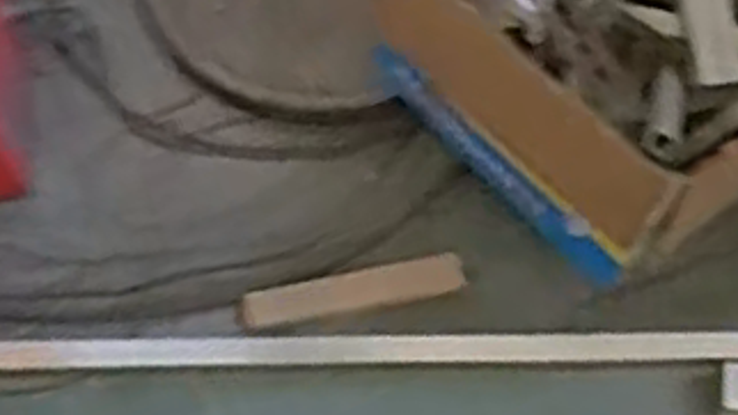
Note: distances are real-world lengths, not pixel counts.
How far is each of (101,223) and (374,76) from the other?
0.30 meters

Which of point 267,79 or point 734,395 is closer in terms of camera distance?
point 734,395

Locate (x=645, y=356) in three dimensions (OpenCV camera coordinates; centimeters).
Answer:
(26.1, 14.1, 121.7)

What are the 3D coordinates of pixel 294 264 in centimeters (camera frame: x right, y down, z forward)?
(-7.1, 5.5, 127.0)

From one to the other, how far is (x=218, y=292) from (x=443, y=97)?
0.945 ft

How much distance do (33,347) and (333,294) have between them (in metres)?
0.28

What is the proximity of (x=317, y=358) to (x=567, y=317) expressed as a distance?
239 mm

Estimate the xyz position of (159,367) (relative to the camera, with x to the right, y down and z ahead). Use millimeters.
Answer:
(-194, 149, 1231)

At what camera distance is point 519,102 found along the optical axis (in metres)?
1.24

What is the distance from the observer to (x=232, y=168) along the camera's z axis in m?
1.32

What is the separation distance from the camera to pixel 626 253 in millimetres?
1169

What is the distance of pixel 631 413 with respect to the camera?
117.9 centimetres

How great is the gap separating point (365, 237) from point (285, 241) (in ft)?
0.26

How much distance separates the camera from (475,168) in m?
1.27

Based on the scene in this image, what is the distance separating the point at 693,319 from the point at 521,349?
0.19 metres

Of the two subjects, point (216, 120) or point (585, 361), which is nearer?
point (585, 361)

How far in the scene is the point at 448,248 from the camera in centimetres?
126.2

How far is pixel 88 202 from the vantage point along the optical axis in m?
1.30

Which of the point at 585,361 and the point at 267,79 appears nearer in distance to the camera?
the point at 585,361

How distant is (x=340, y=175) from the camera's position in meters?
1.31

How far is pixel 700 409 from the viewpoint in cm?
119.6
